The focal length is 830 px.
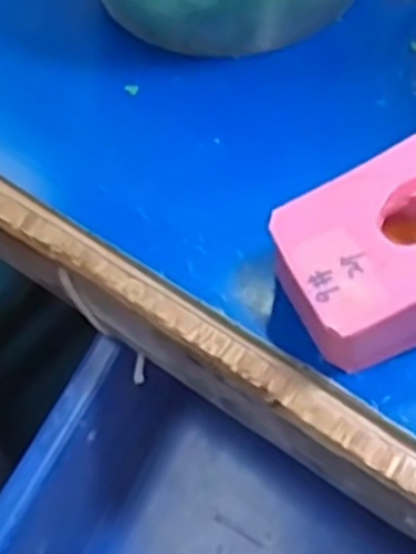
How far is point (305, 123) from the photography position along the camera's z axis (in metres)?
0.327

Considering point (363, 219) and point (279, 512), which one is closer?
point (363, 219)

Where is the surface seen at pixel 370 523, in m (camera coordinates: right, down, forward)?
(0.066, 0.101, 0.358)

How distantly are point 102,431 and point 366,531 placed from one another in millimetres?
116

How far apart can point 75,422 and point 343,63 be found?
177 mm

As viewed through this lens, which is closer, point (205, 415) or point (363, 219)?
point (363, 219)

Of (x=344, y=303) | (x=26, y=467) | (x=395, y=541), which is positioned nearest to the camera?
(x=344, y=303)

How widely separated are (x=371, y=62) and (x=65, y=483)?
0.673 feet

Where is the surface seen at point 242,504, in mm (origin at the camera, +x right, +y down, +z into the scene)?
(15, 97, 371)

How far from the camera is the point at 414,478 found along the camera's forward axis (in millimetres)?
237

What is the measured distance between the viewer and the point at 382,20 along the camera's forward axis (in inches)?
13.41

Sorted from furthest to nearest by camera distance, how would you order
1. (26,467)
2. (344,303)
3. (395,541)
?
(395,541), (26,467), (344,303)

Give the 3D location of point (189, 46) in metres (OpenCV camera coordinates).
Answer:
(-0.007, -0.092, 0.326)

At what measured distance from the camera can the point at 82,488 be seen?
0.350 meters

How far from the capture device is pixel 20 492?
316 mm

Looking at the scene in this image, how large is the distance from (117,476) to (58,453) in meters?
0.059

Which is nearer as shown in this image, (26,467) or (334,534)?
(26,467)

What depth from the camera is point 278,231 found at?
0.245 meters

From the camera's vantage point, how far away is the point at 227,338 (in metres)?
0.262

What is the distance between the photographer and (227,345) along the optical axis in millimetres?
261

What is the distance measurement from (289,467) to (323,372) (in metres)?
0.135

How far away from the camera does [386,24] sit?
338 mm

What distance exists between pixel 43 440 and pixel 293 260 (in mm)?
136
